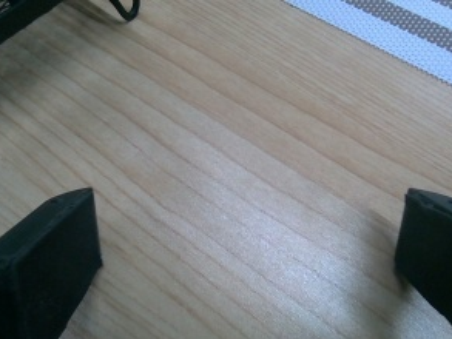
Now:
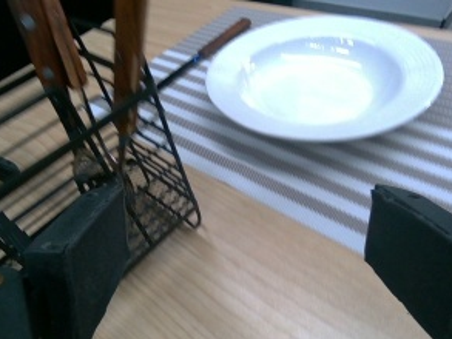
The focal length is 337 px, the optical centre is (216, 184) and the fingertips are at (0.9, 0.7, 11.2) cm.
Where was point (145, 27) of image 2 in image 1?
out of view
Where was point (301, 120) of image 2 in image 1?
out of view
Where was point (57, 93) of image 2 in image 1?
out of view
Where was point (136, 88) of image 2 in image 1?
out of view
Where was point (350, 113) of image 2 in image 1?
out of view
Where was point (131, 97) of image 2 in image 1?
out of view
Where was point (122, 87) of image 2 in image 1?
out of view
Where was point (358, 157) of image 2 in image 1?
out of view
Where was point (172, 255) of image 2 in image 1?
[82, 64]
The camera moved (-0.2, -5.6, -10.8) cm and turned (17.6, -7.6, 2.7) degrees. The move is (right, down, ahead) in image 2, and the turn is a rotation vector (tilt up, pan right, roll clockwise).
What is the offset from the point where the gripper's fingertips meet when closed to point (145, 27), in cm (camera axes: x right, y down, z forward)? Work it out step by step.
Match in image 1: out of view, so can't triangulate
Depth: about 14.0 cm
Right of the camera = (x - centre x) * depth / focal length = (145 - 216) * 14.0 / 337 = -2.9 cm
Down from the camera = (y - centre y) * depth / focal length = (27 - 184) * 14.0 / 337 = -6.5 cm
From the fingertips = (right, down, depth) - fingertips = (-2.9, -6.5, 14.0) - (0.9, 0.7, 11.2) = (-3.8, -7.2, 2.8) cm
Between the fingers? no
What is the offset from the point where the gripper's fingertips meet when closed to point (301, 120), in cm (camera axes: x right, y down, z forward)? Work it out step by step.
Match in image 1: out of view, so can't triangulate
Depth: about 31.4 cm
Right of the camera = (x - centre x) * depth / focal length = (301 - 216) * 31.4 / 337 = 7.9 cm
Down from the camera = (y - centre y) * depth / focal length = (120 - 184) * 31.4 / 337 = -6.0 cm
From the fingertips = (right, down, depth) - fingertips = (7.9, -6.0, 31.4) - (0.9, 0.7, 11.2) = (7.0, -6.7, 20.2) cm
Between the fingers? no
